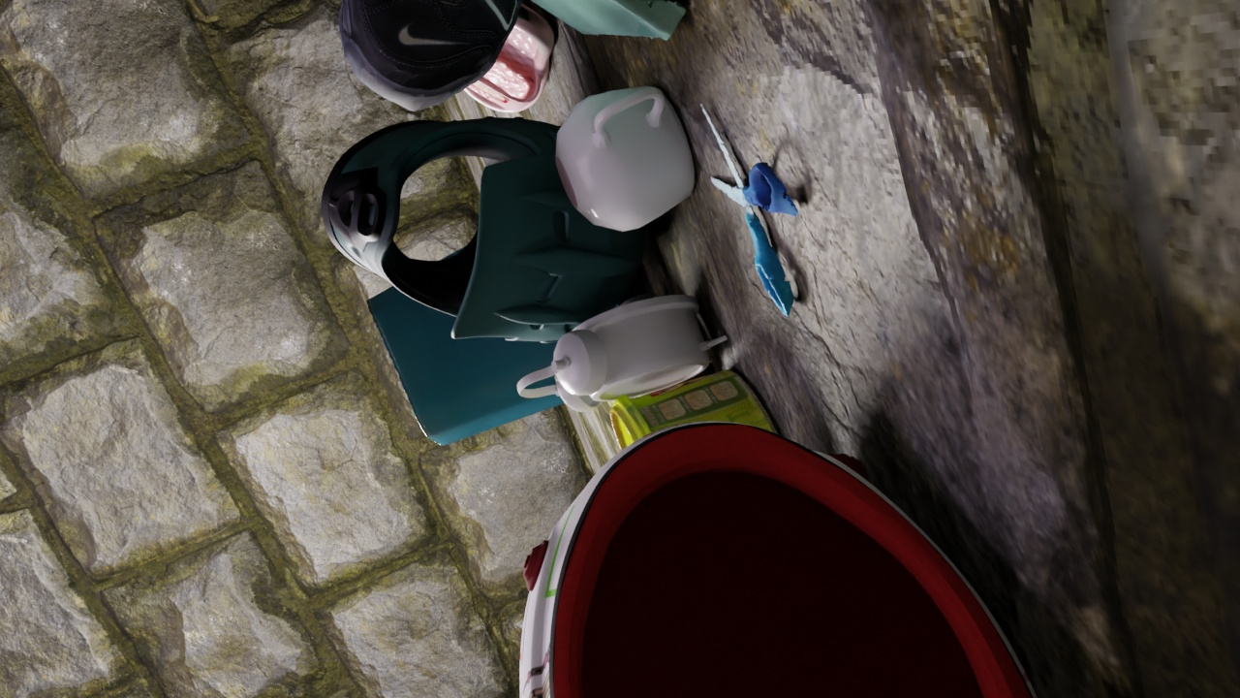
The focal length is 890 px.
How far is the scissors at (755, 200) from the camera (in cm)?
47.7
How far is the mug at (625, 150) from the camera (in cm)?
56.8
